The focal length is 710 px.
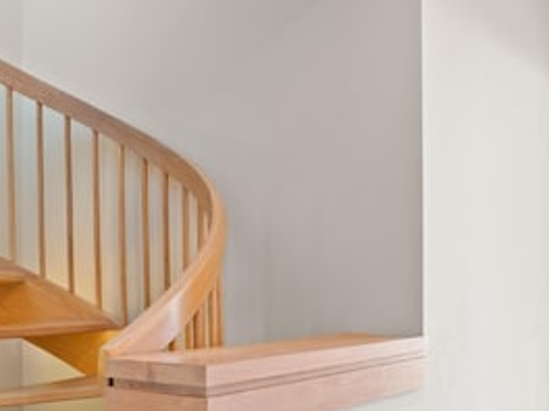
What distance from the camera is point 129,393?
4.71 ft

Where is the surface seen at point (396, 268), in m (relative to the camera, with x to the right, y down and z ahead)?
(0.36, 0.20, 2.16)

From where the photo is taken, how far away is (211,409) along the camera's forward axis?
1.32m

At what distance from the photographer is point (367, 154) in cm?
227

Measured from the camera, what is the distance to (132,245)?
2.99m

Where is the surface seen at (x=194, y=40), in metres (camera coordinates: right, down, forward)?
(-0.32, -0.64, 2.85)

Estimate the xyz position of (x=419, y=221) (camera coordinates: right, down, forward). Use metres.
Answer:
(0.42, 0.05, 2.14)

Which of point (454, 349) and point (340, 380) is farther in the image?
point (454, 349)

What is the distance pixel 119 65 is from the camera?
3.13 m

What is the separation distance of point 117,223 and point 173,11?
0.91 meters

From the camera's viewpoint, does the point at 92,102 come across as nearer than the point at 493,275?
No

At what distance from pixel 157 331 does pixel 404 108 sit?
1020 mm

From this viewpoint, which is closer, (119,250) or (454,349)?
(454,349)

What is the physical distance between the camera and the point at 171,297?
180 cm

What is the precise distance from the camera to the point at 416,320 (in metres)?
2.12

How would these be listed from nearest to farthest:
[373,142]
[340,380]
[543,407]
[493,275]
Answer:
[340,380] → [373,142] → [493,275] → [543,407]

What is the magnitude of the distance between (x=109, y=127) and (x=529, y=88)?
176cm

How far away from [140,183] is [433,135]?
1270 millimetres

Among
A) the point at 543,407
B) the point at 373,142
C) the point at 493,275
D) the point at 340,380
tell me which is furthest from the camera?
the point at 543,407

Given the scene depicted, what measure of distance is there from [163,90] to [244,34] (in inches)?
18.1

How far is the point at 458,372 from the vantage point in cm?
236

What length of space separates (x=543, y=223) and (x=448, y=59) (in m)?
1.24

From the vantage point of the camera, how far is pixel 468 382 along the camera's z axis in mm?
2442
